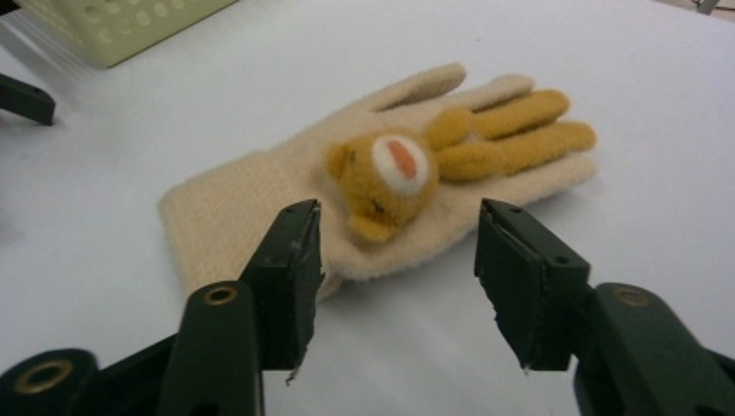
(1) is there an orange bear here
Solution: yes
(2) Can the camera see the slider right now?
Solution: no
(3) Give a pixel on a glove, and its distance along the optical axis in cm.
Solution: column 260, row 200, 15.3 cm
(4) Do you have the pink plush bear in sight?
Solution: no
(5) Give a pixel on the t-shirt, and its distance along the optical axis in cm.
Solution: I'd need a view that shows the t-shirt, and this one doesn't.
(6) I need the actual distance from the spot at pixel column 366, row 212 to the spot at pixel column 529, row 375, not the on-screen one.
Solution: about 8.8 cm
